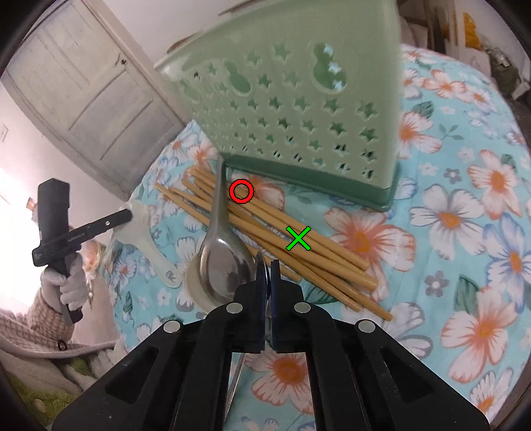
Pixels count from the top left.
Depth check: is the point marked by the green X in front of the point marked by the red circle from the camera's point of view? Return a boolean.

True

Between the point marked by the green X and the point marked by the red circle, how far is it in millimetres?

78 mm.

